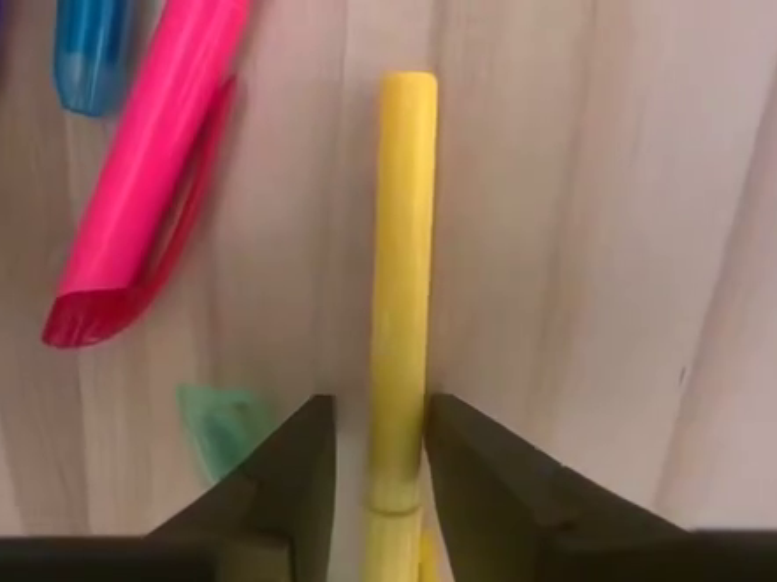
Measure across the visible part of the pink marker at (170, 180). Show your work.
True size ≈ 1.6 cm
Opposite edges: (108, 157), (207, 194)
Size in pixels = √((207 − 108)² + (194 − 157)²) = 106 px
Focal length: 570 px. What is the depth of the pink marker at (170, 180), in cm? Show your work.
Depth = focal length × true size ÷ size in pixels = 570 × 1.6 ÷ 106 = 8.6 cm
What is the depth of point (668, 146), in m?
0.095
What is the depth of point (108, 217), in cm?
8.9
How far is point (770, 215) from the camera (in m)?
0.098
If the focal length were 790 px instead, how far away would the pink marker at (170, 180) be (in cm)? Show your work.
Depth = focal length × true size ÷ size in pixels = 790 × 1.6 ÷ 106 = 11.9 cm
